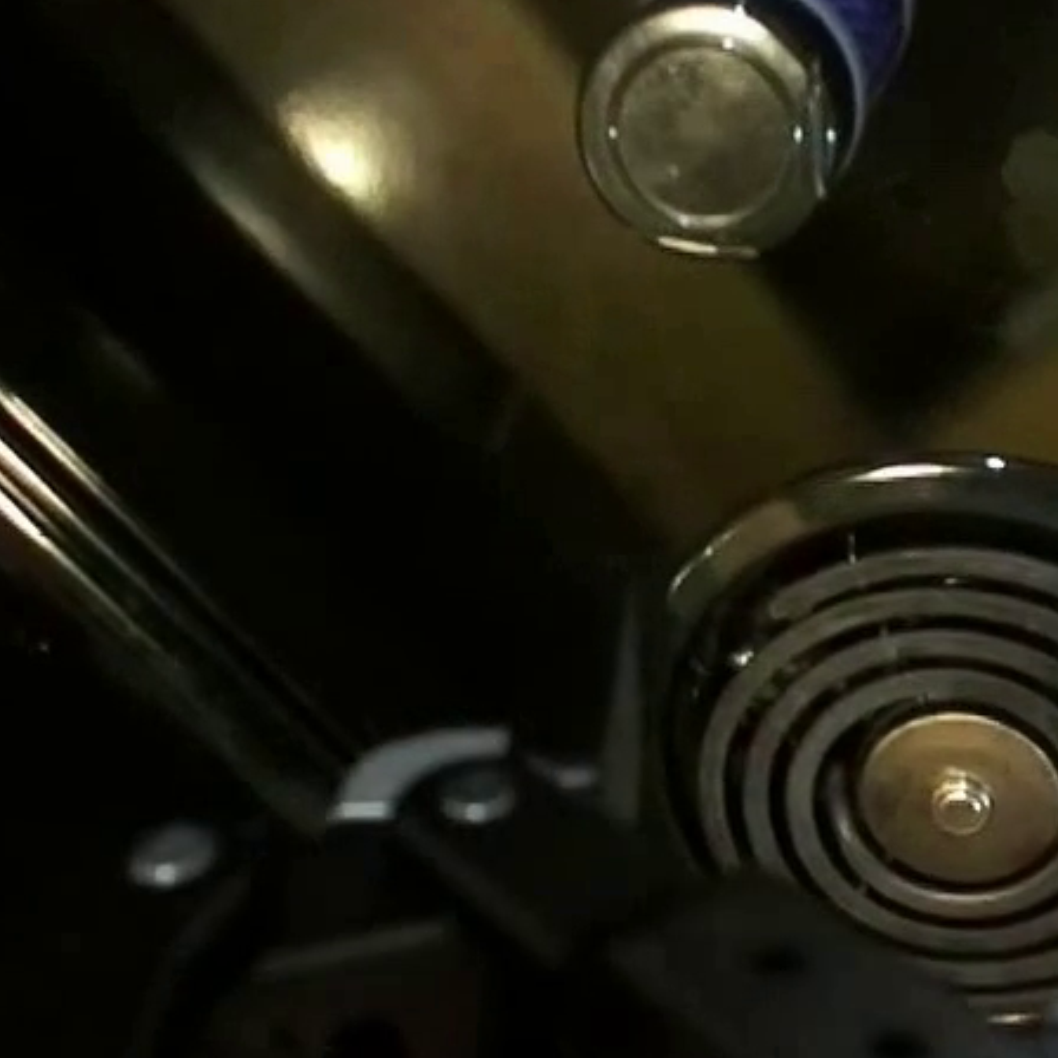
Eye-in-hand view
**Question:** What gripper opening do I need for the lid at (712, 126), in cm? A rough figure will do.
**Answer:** 4 cm

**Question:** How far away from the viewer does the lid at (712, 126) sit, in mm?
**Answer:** 277 mm

